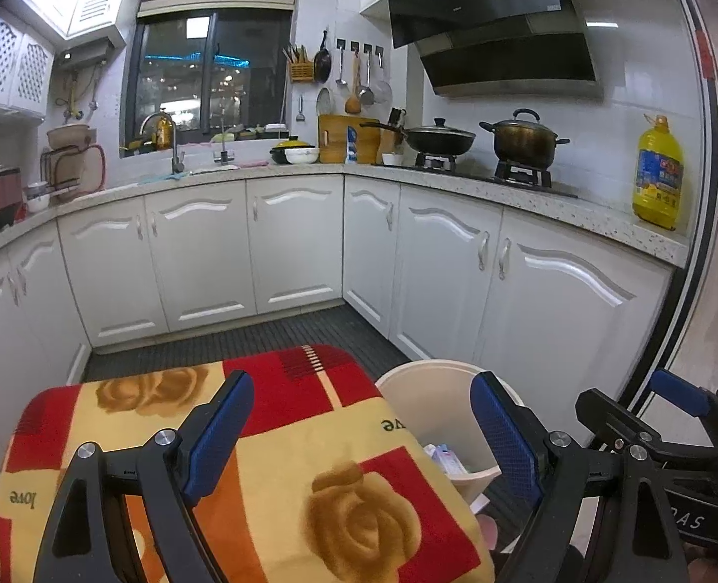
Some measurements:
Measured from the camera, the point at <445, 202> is 87.0 centimeters away.
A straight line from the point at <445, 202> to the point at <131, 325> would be 143.7 centimeters long.
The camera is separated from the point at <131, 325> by 117.0 centimeters.
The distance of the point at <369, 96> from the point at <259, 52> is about 83.3 centimeters.
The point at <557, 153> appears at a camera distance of 97.1 centimeters.
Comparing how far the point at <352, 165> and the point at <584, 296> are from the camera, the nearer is the point at <584, 296>.
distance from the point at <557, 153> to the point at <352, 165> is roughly 89.2 centimeters
